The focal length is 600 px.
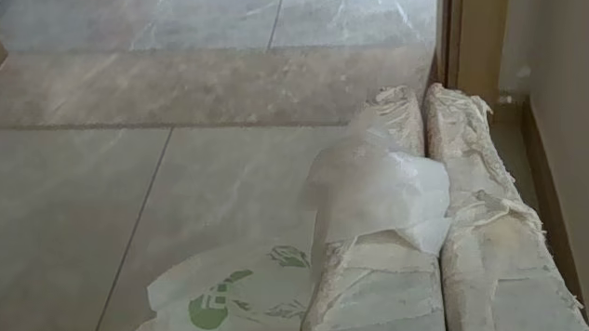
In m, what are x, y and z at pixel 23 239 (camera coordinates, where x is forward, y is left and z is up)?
(1.079, 0.451, -0.124)

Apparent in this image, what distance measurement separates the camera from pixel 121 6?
1558 mm

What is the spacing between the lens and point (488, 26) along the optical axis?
940 millimetres

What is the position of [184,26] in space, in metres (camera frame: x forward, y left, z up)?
(1.462, 0.257, 0.332)

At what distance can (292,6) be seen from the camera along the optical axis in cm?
146.1

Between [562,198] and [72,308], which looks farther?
[72,308]

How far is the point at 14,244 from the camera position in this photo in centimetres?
107.6

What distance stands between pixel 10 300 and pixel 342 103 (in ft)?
2.171

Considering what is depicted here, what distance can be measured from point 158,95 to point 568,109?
2.707 ft

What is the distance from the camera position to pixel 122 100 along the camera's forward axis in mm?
1296

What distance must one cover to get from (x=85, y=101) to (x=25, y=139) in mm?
137

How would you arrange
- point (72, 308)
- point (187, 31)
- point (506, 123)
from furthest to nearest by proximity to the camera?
point (187, 31) > point (506, 123) > point (72, 308)

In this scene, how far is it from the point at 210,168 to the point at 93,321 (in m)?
0.325

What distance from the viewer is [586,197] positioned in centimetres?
75.3

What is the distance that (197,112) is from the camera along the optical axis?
124.0 cm

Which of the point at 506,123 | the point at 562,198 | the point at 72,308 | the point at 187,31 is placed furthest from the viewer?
the point at 187,31

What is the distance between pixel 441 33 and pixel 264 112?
0.381 metres

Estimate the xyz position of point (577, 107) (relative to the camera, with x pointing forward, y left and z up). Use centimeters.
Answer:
(78.3, -38.9, 7.9)

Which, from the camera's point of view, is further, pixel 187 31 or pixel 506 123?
pixel 187 31

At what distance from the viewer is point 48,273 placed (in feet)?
3.352

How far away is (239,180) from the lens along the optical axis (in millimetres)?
1097

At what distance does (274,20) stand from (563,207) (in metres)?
0.827
